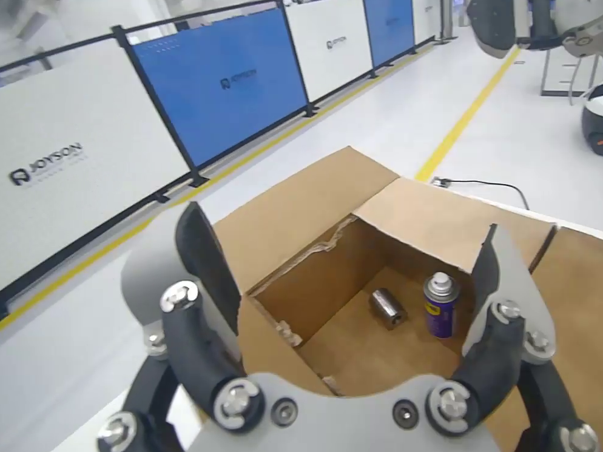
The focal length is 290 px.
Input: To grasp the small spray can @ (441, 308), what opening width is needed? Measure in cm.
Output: ~3.7 centimetres
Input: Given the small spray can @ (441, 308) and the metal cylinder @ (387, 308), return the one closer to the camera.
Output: the small spray can
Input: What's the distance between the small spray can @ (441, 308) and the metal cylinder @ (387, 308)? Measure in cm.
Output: ~9.6 centimetres
